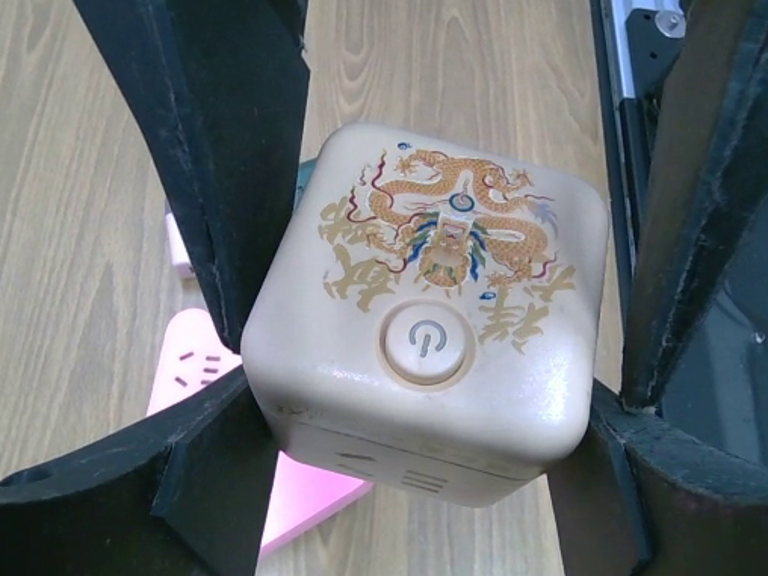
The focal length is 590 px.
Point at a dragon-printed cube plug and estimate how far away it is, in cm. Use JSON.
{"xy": [448, 251], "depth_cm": 10.3}
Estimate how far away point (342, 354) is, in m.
0.092
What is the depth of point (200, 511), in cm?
9.4
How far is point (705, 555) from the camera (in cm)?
5.8
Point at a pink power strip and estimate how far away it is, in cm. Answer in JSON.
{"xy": [192, 368], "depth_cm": 30.1}
